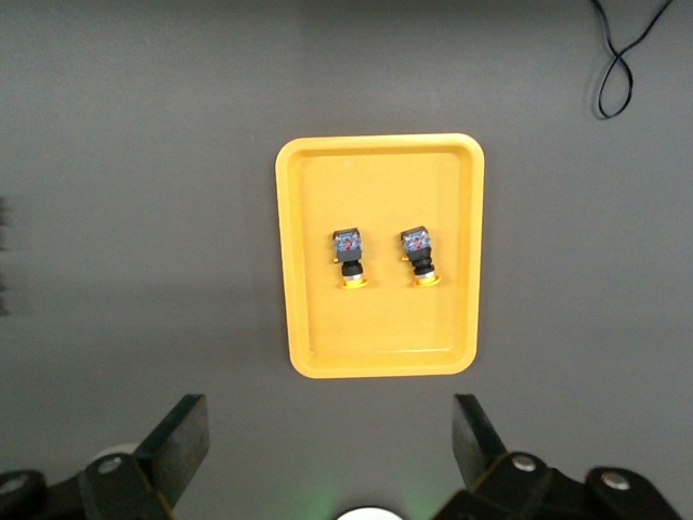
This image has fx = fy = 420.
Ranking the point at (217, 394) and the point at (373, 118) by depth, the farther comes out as the point at (217, 394).
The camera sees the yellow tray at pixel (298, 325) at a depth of 594 millimetres.
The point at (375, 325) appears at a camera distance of 615 millimetres.
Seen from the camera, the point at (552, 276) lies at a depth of 597 millimetres.
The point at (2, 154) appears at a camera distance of 561 millimetres.
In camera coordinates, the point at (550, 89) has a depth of 535 millimetres.
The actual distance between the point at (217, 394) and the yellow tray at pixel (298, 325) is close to 184 millimetres.
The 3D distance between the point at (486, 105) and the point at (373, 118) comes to 148 millimetres.
